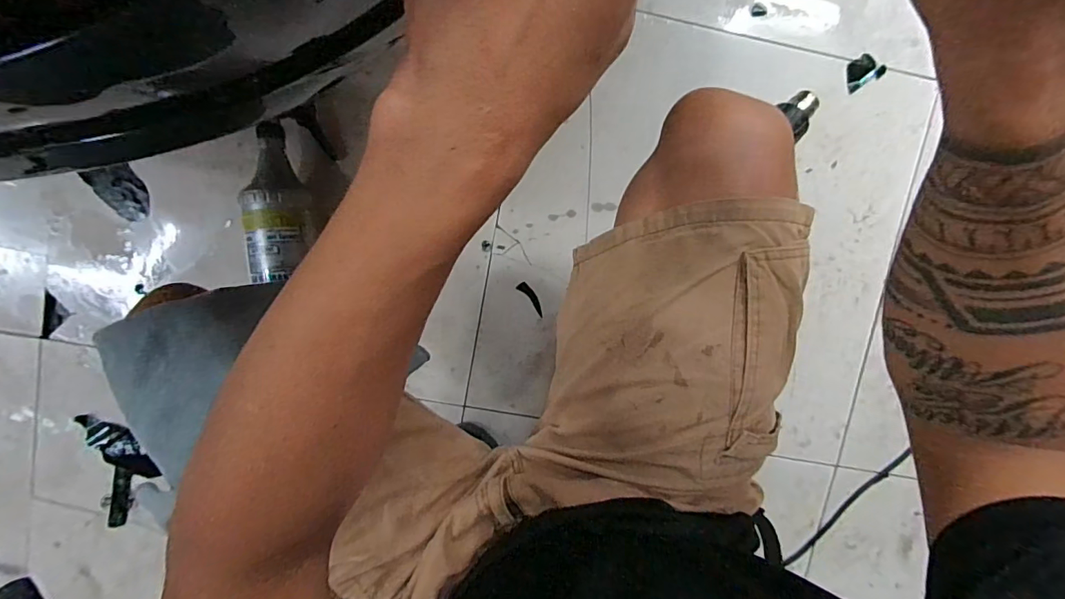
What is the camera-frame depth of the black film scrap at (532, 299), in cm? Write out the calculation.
Opposite edges: (516, 285), (543, 317)
Physical size across the line of sight ≈ 6.2 cm
Apparent size = sqrt((543 - 516)^2 + (317 - 285)^2) = 42 px
Focal length ≈ 460 px
Depth = focal length * physical size / apparent size = 460 * 6.2 / 42 = 67.9 cm
